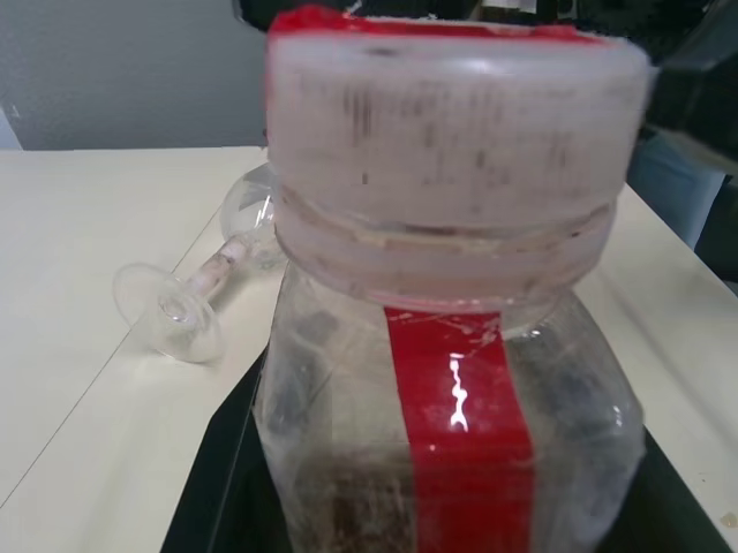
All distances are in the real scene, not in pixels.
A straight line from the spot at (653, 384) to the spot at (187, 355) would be 26 cm long.
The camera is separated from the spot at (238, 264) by 33 cm.
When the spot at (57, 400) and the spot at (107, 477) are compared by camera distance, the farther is the spot at (57, 400).
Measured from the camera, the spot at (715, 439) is 21 cm away.
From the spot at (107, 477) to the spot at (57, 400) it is 7 cm.
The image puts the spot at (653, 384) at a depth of 24 cm.
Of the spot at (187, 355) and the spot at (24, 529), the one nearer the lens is the spot at (24, 529).
